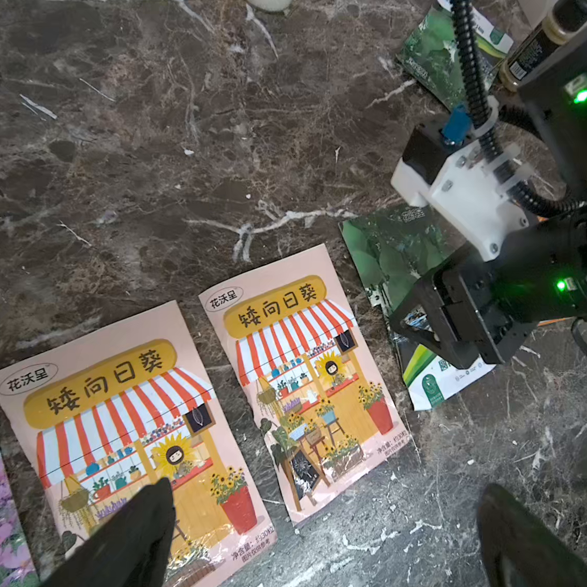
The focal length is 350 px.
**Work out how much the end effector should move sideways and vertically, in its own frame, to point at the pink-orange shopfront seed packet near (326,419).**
0.005 m right, 0.106 m down

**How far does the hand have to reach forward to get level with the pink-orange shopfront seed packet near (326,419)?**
0.143 m

